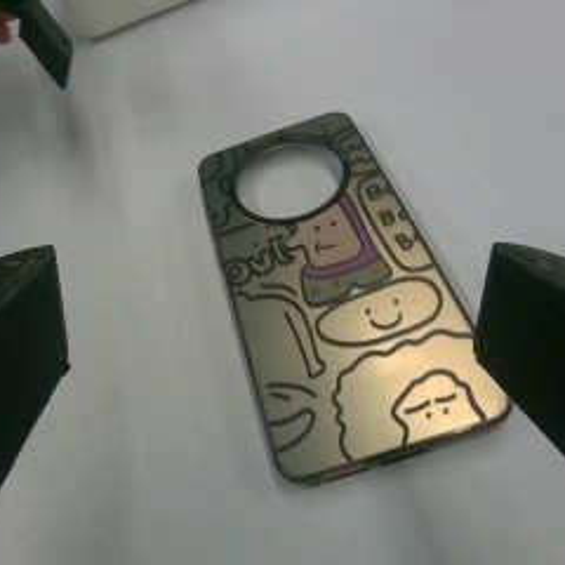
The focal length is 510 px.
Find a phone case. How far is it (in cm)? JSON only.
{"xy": [373, 384], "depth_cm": 17.2}
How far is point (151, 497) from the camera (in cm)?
17.5
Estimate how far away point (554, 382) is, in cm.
8.3
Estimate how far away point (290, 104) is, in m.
0.278
